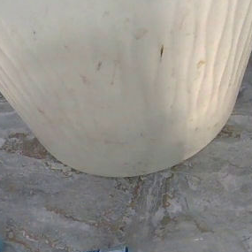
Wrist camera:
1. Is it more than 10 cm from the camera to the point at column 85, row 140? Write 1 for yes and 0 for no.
1
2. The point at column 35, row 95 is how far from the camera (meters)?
0.226 m
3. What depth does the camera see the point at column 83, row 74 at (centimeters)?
19.7 cm
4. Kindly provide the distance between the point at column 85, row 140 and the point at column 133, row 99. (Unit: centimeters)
6.3 cm
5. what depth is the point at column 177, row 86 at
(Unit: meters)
0.227 m
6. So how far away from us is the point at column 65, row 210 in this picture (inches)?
12.3 in
